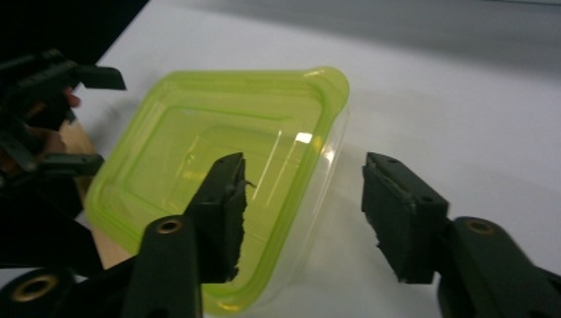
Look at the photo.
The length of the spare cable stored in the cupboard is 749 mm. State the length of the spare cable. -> 749 mm
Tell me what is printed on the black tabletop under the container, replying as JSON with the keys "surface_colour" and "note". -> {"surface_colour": "white", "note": "The tabletop is white, not black, and no print is visible on it."}
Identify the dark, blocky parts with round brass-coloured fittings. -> The gripper's jaws
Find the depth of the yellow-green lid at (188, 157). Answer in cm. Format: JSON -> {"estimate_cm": 22}
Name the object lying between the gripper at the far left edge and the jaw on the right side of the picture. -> It is a plastic food container with a lid on it.
